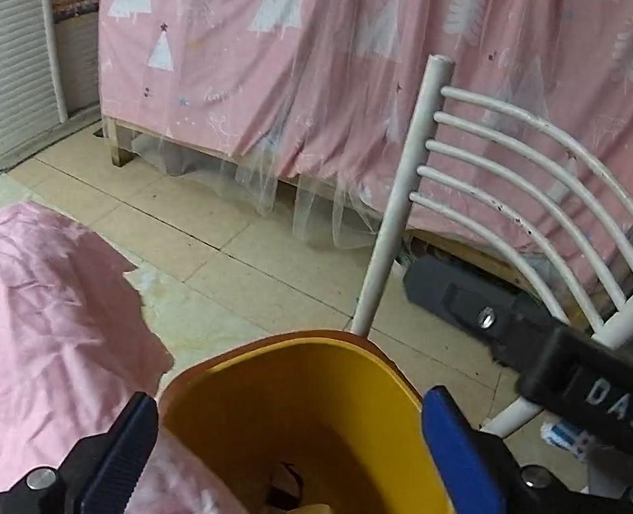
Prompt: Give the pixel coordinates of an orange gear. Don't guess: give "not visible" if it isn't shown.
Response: not visible

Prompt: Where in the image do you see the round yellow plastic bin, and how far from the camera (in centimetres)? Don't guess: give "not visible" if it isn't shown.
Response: (x=318, y=437), 44 centimetres

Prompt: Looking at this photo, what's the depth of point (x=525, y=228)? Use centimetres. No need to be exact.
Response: 41 centimetres

